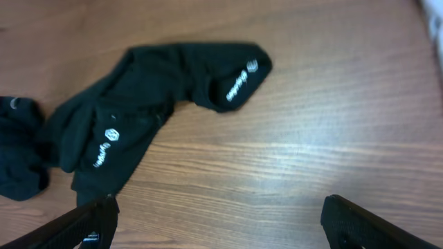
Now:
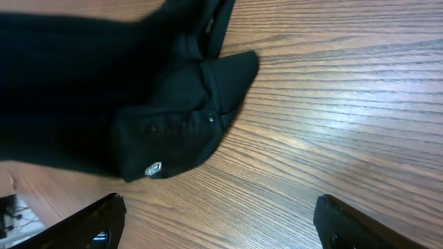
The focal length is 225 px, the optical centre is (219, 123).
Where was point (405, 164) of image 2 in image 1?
[272, 142]
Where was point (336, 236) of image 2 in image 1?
on the gripper
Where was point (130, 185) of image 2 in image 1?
hidden
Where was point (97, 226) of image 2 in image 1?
on the gripper
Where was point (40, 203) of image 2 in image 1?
out of view
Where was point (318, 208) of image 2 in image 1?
on the gripper
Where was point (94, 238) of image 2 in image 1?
on the gripper
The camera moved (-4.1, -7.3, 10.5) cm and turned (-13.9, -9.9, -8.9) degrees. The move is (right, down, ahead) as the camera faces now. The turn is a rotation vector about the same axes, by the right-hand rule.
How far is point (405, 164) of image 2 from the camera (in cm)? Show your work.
In image 1: (272, 142)
Lens distortion: small
With the camera's turn undone = (272, 142) rotated by (13.9, 9.9, 8.9) degrees = (316, 98)
Shift in x = 316 - 405 = -89 px
Pixels from centre = 316 - 219 = 97 px
Depth = (focal length * move right - pixels from centre * move ahead) / shift = (225 * (-4.1) - 97 * 10.5) / (-89) = (-922.5 - 1018.5) / (-89) = -1941 / (-89) = 21.8 cm
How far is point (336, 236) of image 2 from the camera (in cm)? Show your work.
In image 1: it moves with the camera, so can't triangulate
Depth ≈ 8.0 cm
